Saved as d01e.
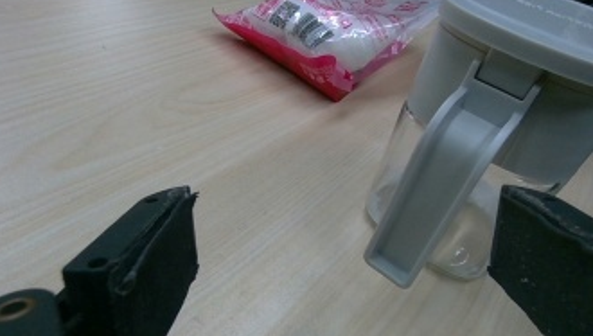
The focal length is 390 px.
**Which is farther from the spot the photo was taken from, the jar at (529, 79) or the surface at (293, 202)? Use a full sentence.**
When the jar at (529, 79) and the surface at (293, 202) are compared by camera distance, the farther is the surface at (293, 202).

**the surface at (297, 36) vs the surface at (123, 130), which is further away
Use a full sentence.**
Comparing how far the surface at (297, 36) and the surface at (123, 130) are from the camera, the farther is the surface at (297, 36).

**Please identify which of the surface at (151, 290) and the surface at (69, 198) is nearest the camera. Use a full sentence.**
Measured from the camera, the closer of the surface at (151, 290) and the surface at (69, 198) is the surface at (151, 290).

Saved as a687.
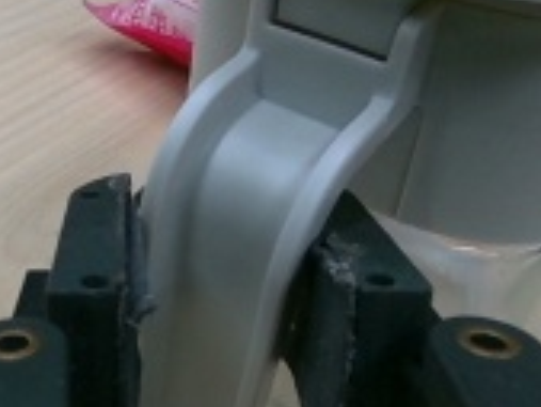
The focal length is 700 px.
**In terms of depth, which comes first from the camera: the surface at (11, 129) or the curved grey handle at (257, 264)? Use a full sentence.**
Between the surface at (11, 129) and the curved grey handle at (257, 264), the one closer to the camera is the curved grey handle at (257, 264).

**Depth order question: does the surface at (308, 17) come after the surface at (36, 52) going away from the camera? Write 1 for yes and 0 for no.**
0

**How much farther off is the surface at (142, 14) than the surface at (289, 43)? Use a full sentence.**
How much farther the surface at (142, 14) is than the surface at (289, 43) from the camera: 16.9 centimetres.

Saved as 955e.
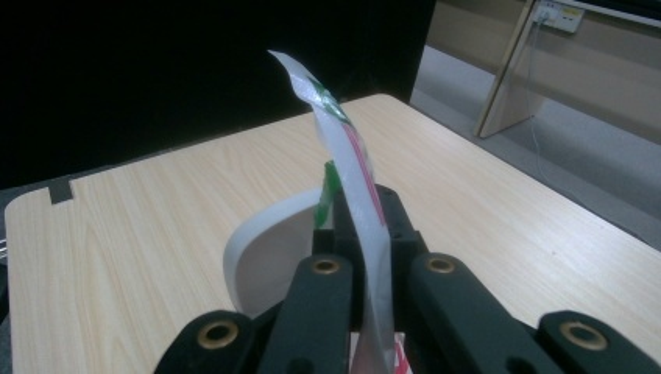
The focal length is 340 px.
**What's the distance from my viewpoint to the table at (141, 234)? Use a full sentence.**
The picture puts the table at (141, 234) at a depth of 35.7 centimetres.

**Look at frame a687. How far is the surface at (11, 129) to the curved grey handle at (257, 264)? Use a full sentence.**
The segment joining the surface at (11, 129) and the curved grey handle at (257, 264) has a length of 17.8 centimetres.

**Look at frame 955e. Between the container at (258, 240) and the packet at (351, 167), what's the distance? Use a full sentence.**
A straight line from the container at (258, 240) to the packet at (351, 167) would be 7.3 centimetres long.

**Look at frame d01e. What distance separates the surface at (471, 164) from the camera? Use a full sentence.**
From where the picture was taken, the surface at (471, 164) is about 12.3 centimetres away.

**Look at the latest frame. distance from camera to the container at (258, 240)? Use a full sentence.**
From where the picture was taken, the container at (258, 240) is about 14.6 centimetres away.

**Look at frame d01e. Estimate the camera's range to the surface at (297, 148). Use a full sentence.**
From where the picture was taken, the surface at (297, 148) is about 24.3 centimetres away.

